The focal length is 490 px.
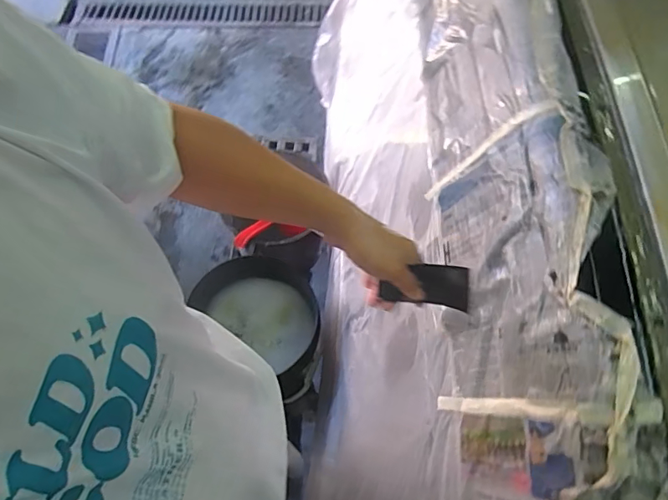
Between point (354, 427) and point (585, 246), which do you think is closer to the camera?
point (585, 246)

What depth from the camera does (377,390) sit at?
89.5cm

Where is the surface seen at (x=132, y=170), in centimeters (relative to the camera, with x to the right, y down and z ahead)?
(-15.0, -5.9, 36.3)

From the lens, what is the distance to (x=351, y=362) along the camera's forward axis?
1.00 metres

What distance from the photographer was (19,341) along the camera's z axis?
219 mm

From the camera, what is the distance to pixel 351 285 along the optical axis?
1082mm

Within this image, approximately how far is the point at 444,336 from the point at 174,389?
1.602 feet

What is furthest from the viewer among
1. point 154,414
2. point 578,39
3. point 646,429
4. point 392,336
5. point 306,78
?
point 306,78

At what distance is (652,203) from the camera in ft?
1.87

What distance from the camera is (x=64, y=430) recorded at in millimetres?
238

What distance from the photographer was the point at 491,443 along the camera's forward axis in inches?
23.86

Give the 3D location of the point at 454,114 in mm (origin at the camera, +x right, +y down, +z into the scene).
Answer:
(204, -229, 822)

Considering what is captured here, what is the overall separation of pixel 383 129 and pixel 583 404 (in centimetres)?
74.3

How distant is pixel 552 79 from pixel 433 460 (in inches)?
22.04

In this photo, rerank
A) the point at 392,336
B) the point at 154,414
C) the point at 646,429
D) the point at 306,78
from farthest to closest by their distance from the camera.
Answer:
the point at 306,78 → the point at 392,336 → the point at 646,429 → the point at 154,414

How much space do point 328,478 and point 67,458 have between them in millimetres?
815

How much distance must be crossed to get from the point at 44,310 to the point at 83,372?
3.8 cm

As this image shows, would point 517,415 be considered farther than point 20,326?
Yes

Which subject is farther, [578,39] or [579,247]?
[578,39]

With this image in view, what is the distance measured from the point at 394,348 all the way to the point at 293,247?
478 mm

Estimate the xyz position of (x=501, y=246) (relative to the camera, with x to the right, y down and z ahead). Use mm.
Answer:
(221, -5, 645)

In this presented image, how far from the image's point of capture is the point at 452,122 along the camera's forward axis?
822 millimetres

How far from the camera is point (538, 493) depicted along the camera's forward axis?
524mm
